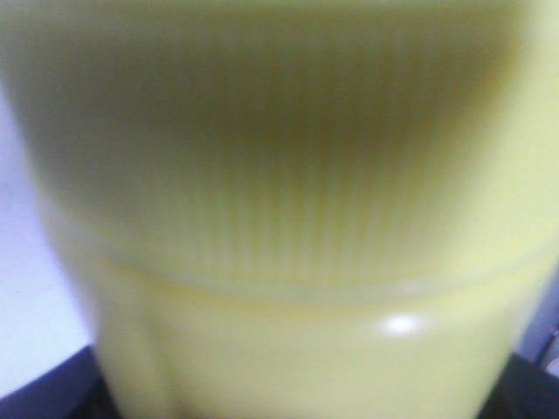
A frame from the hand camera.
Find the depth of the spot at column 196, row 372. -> 72 mm.
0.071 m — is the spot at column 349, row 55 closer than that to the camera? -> No.
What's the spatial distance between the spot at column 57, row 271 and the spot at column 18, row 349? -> 55 mm.
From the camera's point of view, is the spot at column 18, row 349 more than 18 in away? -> No.
